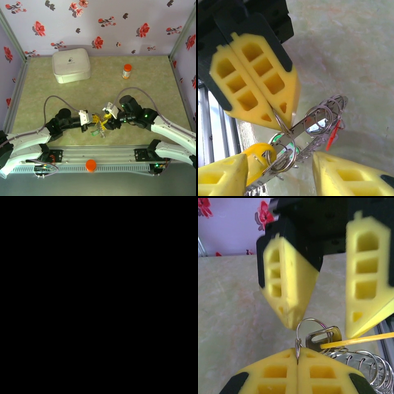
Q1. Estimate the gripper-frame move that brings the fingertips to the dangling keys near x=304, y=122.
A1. right 0.7 inches, then up 0.4 inches, then forward 0.9 inches

